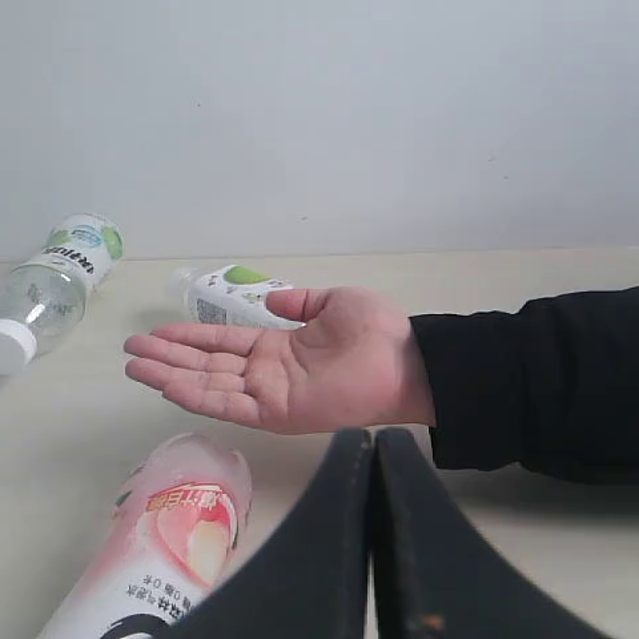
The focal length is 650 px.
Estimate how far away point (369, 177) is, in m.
0.662
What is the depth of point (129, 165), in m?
0.665
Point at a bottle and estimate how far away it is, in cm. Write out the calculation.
Location: (39, 302)
Edge pixels: (20, 267), (75, 322)
Size in the image = √((75 - 20)² + (322 - 267)²) = 78 px
Actual size ≈ 6.3 cm
Depth = focal length × actual size / size in the image = 650 × 6.3 / 78 = 52.5 cm
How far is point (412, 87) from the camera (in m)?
0.614
